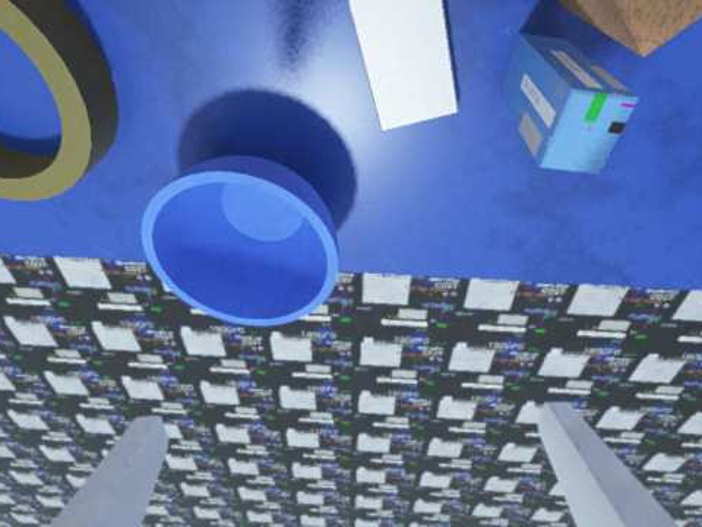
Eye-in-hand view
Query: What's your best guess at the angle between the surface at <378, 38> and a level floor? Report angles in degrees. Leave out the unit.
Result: 0
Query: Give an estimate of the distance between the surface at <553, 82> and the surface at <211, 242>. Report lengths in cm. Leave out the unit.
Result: 17.2
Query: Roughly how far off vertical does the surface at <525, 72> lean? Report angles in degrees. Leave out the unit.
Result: 0
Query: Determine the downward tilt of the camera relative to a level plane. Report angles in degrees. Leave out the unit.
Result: 50
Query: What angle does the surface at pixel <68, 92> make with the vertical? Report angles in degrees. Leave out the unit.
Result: 90
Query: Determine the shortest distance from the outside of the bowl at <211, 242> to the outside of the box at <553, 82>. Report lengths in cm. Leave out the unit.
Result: 8.1
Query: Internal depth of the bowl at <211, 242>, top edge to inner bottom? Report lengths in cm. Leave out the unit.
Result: 4.2
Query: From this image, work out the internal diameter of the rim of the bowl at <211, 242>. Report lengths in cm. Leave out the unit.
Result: 7.8
